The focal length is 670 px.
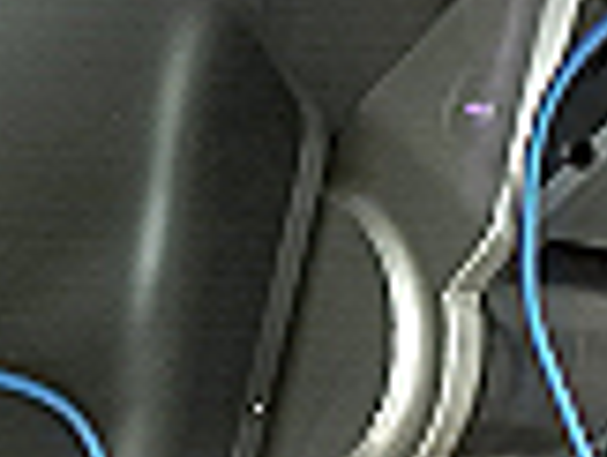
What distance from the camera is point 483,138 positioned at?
0.686ft

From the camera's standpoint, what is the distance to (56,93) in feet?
0.734

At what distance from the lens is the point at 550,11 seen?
0.208 meters

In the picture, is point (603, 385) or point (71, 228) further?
point (603, 385)

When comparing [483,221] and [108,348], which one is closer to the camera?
[483,221]

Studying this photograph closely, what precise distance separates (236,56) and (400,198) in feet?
0.278

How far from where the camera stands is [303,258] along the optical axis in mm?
246

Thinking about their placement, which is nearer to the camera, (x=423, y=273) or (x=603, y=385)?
(x=423, y=273)

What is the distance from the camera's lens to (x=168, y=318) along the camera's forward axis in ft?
0.823

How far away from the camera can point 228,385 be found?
246mm

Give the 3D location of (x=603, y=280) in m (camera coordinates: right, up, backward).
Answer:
(0.125, -0.022, -0.282)

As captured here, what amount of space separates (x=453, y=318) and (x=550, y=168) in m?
0.054

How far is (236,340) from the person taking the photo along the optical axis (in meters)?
0.245

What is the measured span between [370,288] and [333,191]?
39 millimetres

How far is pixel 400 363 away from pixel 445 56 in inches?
4.01

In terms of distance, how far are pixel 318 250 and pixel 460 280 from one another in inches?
2.19

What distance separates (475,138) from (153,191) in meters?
0.116

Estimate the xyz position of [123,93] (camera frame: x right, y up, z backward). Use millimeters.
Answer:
(-64, 48, -239)

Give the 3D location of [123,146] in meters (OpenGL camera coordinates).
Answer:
(-0.064, 0.029, -0.240)

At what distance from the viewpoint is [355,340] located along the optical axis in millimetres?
227

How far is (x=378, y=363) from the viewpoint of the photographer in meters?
0.219
